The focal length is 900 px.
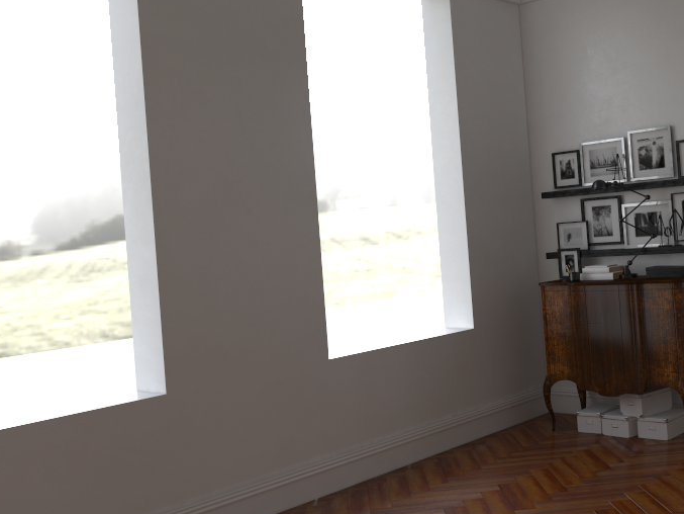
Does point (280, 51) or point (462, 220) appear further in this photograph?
point (462, 220)

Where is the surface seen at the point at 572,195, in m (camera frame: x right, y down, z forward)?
(1.94, -0.52, 7.43)

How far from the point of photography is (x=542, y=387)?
7.89m

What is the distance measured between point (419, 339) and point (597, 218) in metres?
1.95

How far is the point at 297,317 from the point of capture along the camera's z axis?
5.88 meters

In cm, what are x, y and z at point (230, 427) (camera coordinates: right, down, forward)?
(-66, 102, 547)

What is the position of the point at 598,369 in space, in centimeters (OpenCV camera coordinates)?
(197, 87, 679)

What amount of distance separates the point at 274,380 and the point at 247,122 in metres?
1.63

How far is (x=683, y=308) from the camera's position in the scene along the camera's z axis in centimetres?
636

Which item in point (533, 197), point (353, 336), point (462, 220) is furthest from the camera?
point (353, 336)

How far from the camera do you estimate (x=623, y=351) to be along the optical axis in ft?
21.7

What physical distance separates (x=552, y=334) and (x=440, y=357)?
975 mm

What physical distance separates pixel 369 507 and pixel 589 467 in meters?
1.57

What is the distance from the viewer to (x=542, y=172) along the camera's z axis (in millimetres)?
7822

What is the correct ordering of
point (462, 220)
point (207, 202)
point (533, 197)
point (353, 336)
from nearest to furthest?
point (207, 202)
point (462, 220)
point (533, 197)
point (353, 336)

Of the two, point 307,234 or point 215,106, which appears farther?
point 307,234

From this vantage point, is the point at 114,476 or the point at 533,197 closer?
the point at 114,476

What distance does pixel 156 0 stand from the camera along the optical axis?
205 inches

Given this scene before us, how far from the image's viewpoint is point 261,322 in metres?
5.66

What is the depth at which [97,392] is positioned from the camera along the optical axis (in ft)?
46.8

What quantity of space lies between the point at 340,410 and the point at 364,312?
19.2 m

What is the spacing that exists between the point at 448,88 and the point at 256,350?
9.47ft

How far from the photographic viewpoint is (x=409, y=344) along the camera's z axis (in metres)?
6.65
